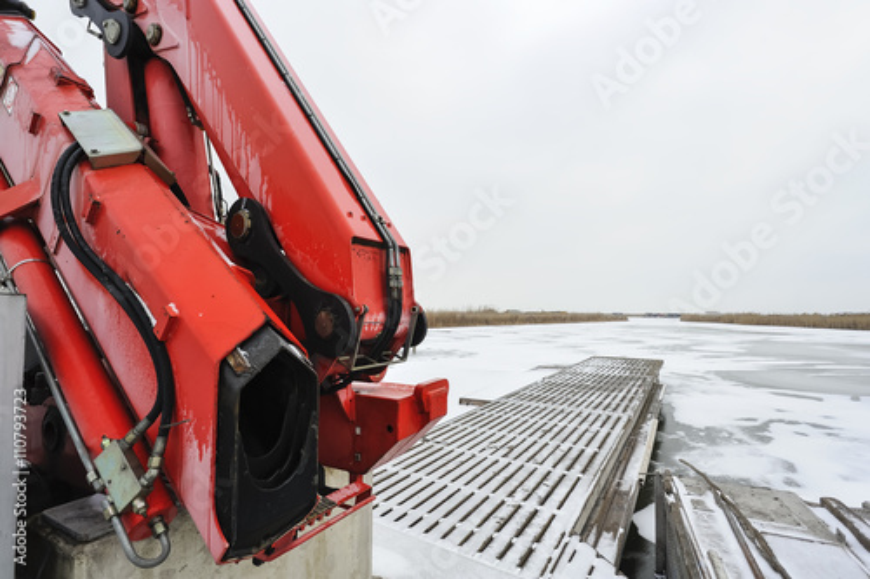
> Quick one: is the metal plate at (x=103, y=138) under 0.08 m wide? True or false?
false
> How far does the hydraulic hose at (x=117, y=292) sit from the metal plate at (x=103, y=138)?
0.50 m
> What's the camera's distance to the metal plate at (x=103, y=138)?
1.56 m
